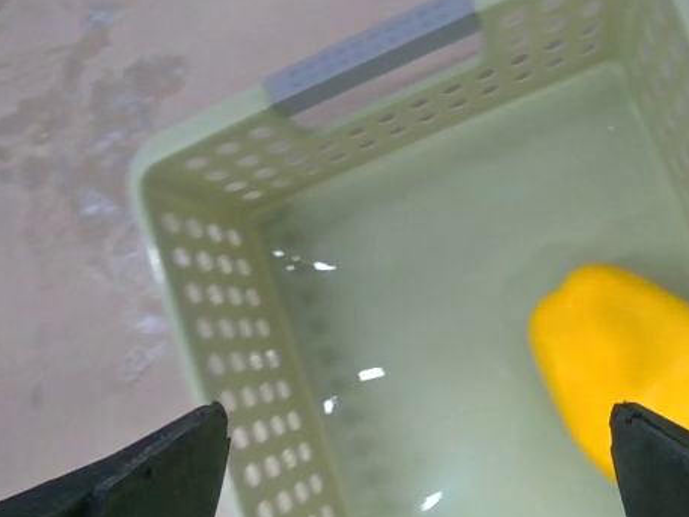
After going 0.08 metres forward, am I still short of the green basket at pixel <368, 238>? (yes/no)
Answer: Yes
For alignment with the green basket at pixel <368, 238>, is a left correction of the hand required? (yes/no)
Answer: Yes
